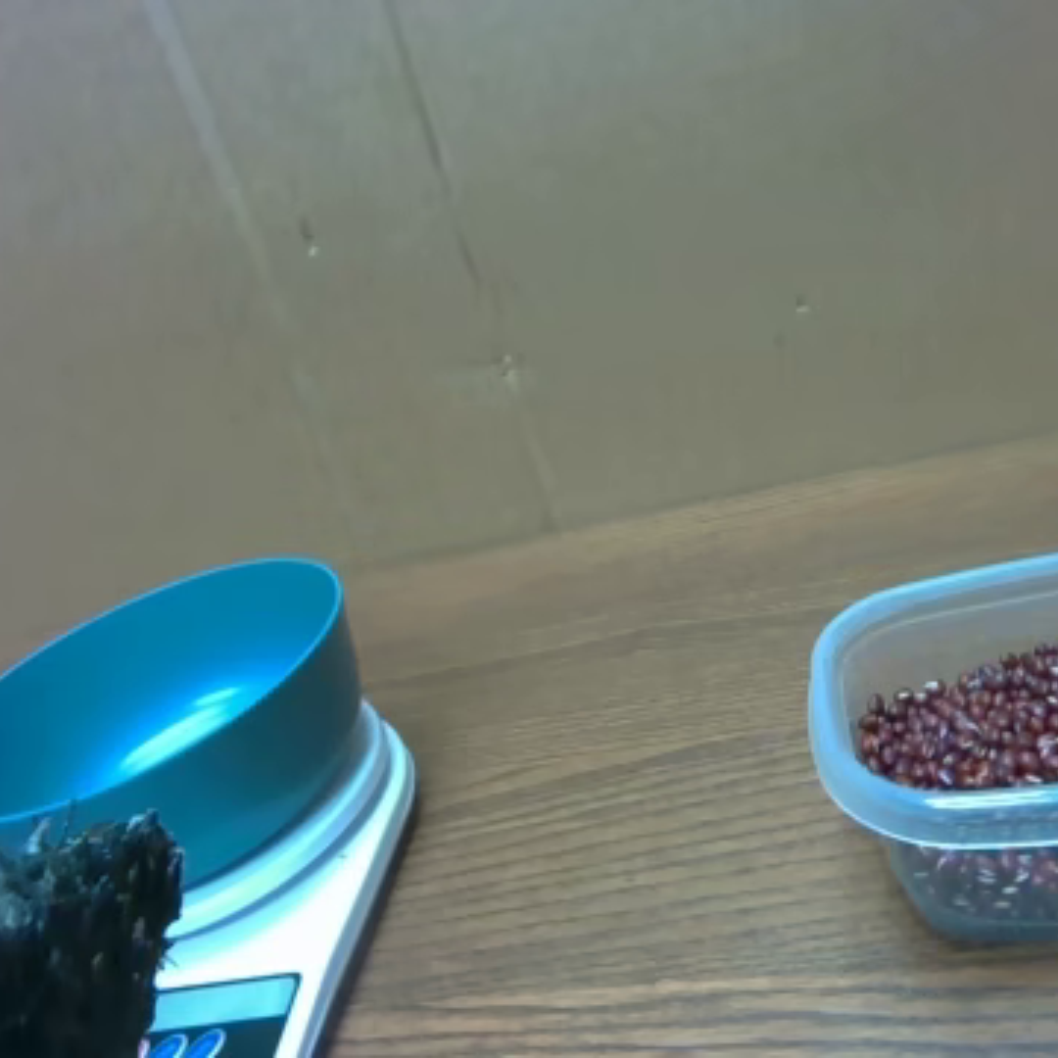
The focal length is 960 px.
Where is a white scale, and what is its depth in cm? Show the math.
Location: (274, 927)
Edges: (230, 868), (368, 934)
Size in pixels = √((368 - 230)² + (934 - 868)²) = 153 px
True size ≈ 5.7 cm
Depth = focal length × true size / size in pixels = 960 × 5.7 / 153 = 35.8 cm
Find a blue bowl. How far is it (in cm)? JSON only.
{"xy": [180, 709], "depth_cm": 44.7}
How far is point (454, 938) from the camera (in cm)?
35.0
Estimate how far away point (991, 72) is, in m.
0.519
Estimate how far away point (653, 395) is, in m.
0.618
